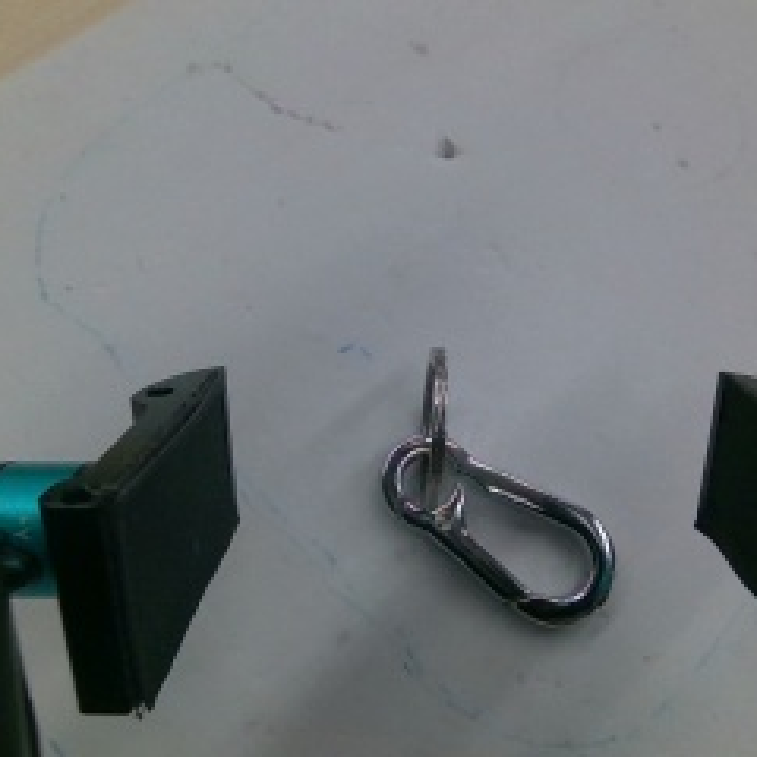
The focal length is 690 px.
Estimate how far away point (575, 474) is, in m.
0.143
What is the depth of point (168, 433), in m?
0.083
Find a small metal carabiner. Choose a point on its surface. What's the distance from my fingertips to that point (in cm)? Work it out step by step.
Where the fingertips would meet: pixel (459, 423), depth: about 11.4 cm
Small metal carabiner: pixel (430, 512), depth: about 13.4 cm
Forward = object depth - fingertip depth = 13.4 - 11.4 = 2.0 cm
Right of the fingertips: about -0.4 cm
Down from the fingertips: about 1.9 cm
Total distance = sqrt(forward^2 + right^2 + down^2) = sqrt(2.0^2 + (-0.4)^2 + 1.9^2) = 2.8 cm
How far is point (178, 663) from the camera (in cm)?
12.7
